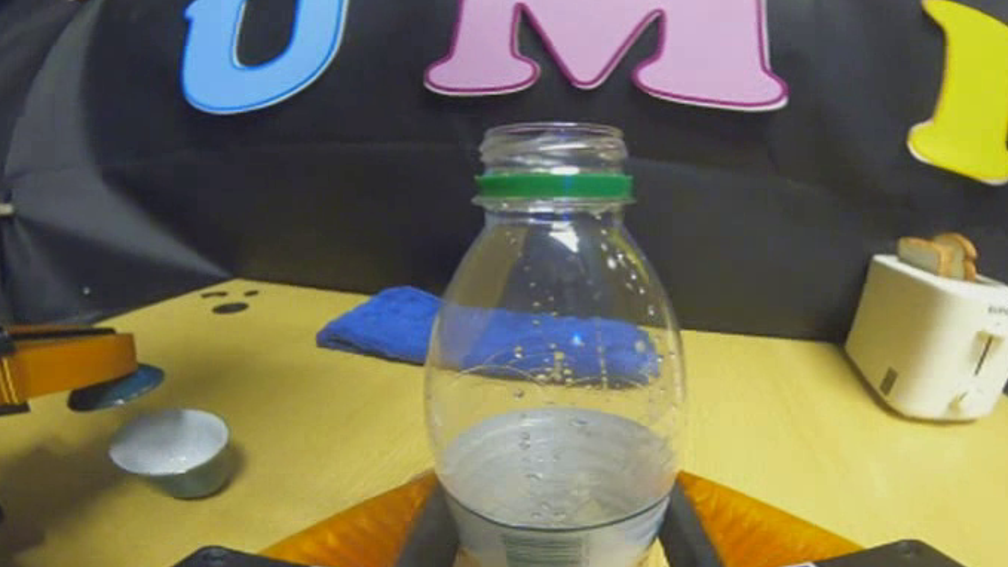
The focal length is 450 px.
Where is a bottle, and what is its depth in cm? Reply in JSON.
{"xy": [557, 371], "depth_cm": 9.4}
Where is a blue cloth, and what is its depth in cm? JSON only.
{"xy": [385, 330], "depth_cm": 43.7}
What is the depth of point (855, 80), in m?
0.32
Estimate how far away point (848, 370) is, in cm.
44.5
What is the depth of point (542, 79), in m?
0.39
